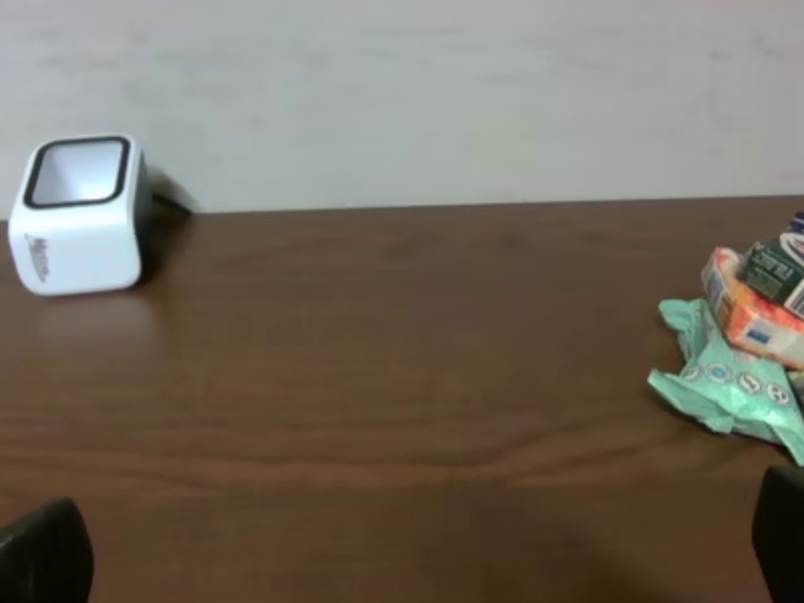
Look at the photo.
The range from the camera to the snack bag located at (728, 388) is 33.6 centimetres.
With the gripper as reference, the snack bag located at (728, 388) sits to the right.
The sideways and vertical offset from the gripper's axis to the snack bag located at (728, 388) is 16.7 centimetres to the right and 10.8 centimetres down.
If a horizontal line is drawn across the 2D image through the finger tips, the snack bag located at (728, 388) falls above it.
